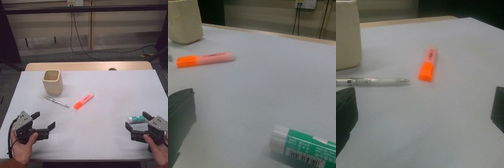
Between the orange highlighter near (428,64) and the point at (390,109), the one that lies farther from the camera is the orange highlighter near (428,64).
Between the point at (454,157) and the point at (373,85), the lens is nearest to the point at (454,157).
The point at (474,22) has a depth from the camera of 59.5 centimetres.
